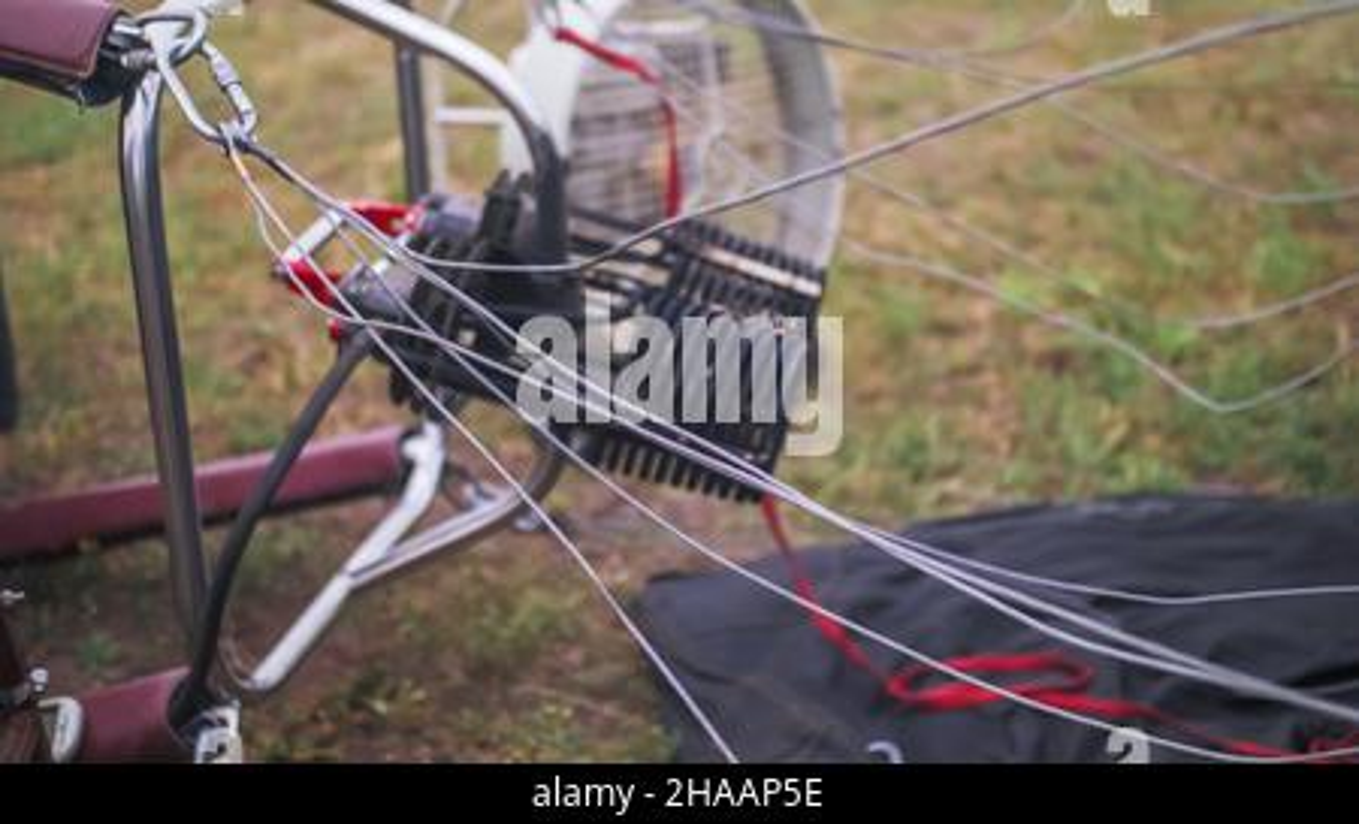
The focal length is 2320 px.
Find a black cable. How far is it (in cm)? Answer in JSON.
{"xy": [246, 526], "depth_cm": 216.4}
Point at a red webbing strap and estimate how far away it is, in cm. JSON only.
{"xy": [665, 110], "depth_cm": 275.5}
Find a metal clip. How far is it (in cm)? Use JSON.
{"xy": [218, 76], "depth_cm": 196.7}
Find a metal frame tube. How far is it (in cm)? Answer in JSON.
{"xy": [158, 339], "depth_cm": 203.1}
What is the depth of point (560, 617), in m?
2.708
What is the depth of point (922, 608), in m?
2.602
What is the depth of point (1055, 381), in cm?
321.5
